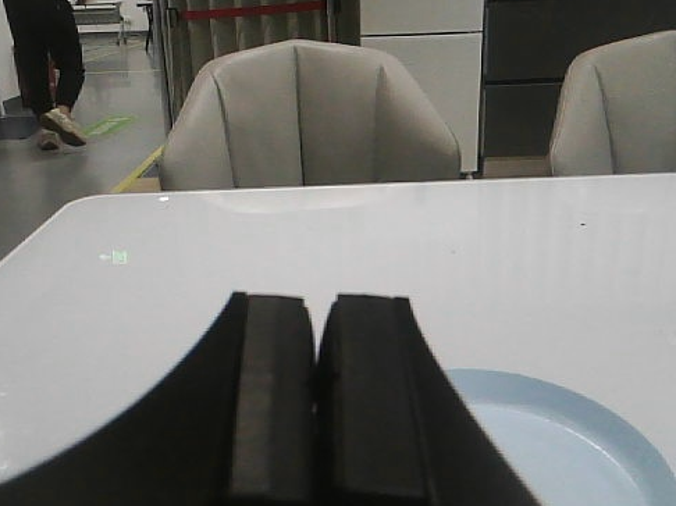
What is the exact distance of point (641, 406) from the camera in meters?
0.453

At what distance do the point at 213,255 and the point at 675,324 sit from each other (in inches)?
16.97

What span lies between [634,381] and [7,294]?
1.771 feet

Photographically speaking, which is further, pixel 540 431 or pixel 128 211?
pixel 128 211

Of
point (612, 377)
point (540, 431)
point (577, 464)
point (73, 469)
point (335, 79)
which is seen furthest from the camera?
point (335, 79)

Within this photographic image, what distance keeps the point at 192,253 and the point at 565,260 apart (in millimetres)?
378

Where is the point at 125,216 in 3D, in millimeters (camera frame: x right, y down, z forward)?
(-265, -46, 846)

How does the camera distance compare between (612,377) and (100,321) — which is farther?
(100,321)

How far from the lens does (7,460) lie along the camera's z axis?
42.4 cm

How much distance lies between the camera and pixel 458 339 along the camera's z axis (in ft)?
1.771

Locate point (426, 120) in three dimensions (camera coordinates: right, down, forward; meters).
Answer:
(0.146, -0.219, 1.114)

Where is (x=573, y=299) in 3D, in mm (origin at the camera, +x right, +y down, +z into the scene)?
(200, 39, 593)

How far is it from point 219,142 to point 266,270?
505 millimetres

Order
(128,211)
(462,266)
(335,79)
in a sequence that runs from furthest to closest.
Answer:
(335,79), (128,211), (462,266)

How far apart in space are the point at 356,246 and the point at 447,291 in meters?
0.141

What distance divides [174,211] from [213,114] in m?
0.319

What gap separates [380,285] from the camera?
63.4cm

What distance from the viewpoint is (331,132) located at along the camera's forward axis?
3.868 ft

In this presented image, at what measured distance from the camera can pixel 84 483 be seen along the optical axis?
0.068 meters

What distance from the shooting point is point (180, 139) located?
3.537 feet

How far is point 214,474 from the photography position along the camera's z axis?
0.072m

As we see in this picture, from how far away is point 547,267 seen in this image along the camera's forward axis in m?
0.659

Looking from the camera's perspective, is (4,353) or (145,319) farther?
(145,319)
